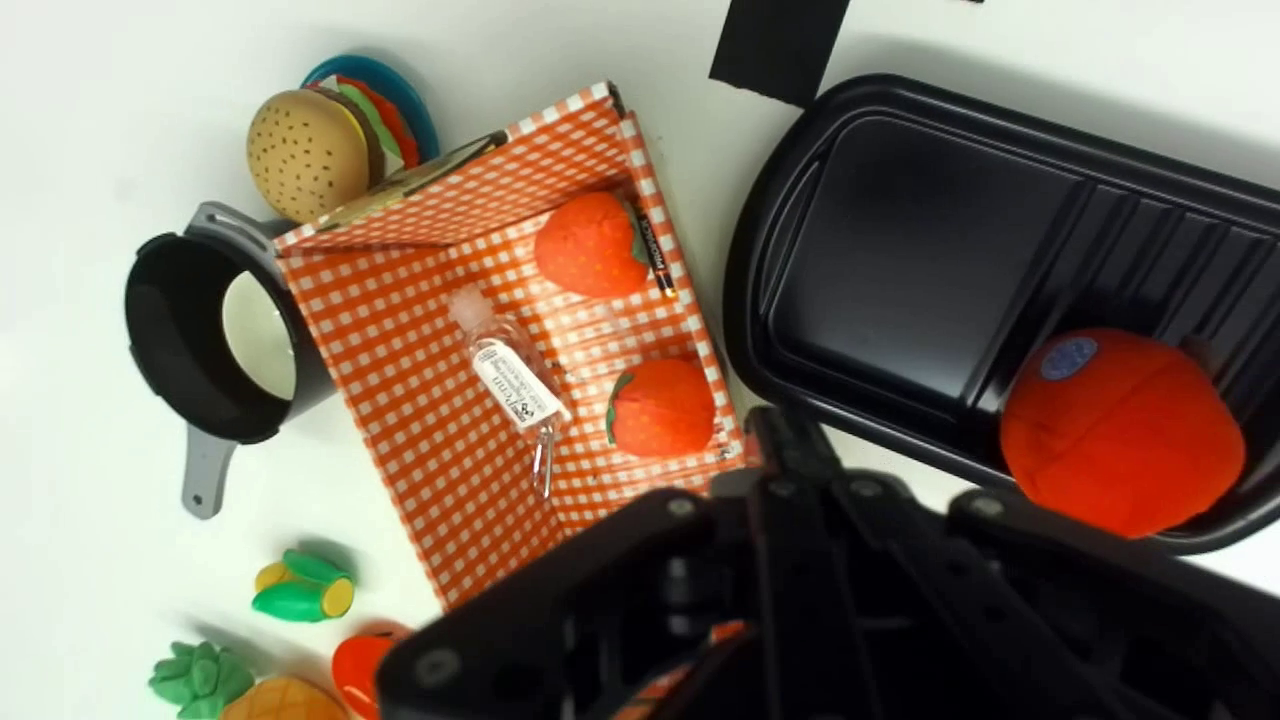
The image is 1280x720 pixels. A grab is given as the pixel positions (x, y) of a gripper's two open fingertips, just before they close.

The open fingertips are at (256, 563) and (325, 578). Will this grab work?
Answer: No

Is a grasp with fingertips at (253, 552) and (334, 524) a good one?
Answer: No

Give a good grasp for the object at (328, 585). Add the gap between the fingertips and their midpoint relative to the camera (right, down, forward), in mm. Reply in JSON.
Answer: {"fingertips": [[266, 560], [361, 589]], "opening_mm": 82, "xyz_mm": [-236, 152, 523]}

